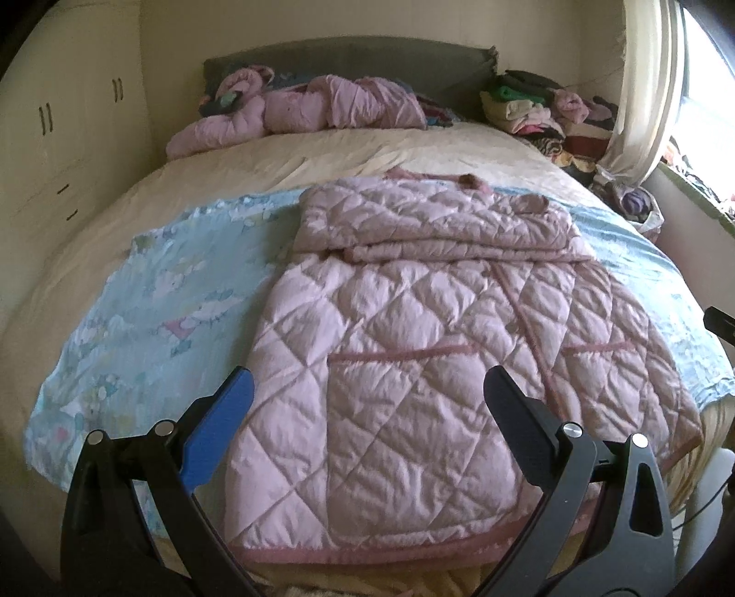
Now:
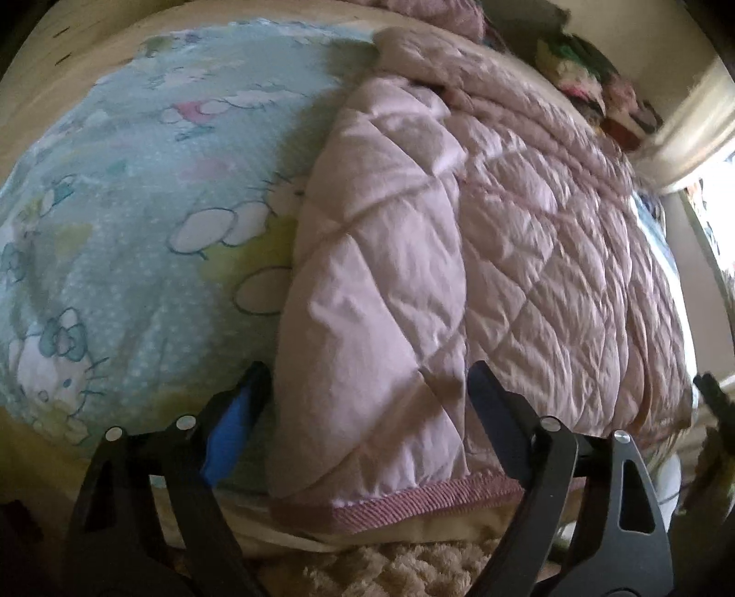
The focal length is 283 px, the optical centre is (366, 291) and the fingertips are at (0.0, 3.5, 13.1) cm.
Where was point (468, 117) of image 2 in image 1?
[366, 272]
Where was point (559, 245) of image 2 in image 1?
[419, 382]
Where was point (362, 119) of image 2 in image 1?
[267, 329]
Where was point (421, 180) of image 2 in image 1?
[294, 375]
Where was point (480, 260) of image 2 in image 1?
[339, 419]
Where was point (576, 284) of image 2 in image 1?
[430, 413]
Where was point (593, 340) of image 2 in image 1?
[454, 452]
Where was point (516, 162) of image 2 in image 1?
[393, 311]
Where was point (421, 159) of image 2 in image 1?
[300, 355]
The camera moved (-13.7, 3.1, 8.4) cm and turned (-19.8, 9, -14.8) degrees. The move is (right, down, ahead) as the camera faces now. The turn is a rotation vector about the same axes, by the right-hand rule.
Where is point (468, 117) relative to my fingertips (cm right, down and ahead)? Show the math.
Same point in image 1: (366, 272)
Lens distortion: too large to triangulate
Depth by eye: about 22.9 cm
Right of the camera: about 10.1 cm
Down from the camera: about -17.3 cm
Offset = (right, down, depth) - fingertips = (10.1, -17.3, 22.9) - (0.0, 3.5, 13.1) = (10.1, -20.8, 9.8) cm
If I closed now, would that point be between the fingertips? no
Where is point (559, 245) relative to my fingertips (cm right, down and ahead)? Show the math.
Same point in image 1: (419, 382)
Lens distortion: too large to triangulate
Depth by eye: about 16.1 cm
Right of the camera: about 13.3 cm
Down from the camera: about -3.2 cm
Offset = (right, down, depth) - fingertips = (13.3, -3.2, 16.1) - (0.0, 3.5, 13.1) = (13.3, -6.7, 3.0) cm
If I closed now, would that point be between the fingertips? no
